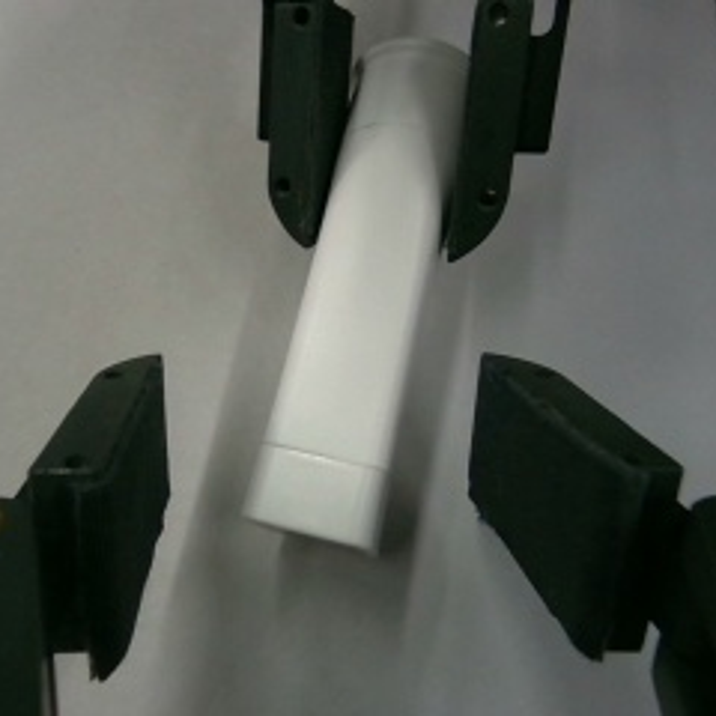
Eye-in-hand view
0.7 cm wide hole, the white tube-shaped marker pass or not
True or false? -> False.
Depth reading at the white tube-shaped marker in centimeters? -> 9.7
